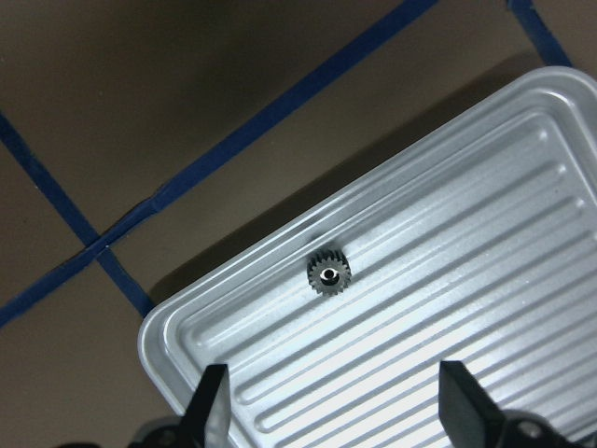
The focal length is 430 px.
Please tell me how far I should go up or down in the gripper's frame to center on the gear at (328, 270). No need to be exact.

1 inch up

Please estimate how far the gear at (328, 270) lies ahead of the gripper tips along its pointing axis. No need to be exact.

2 inches

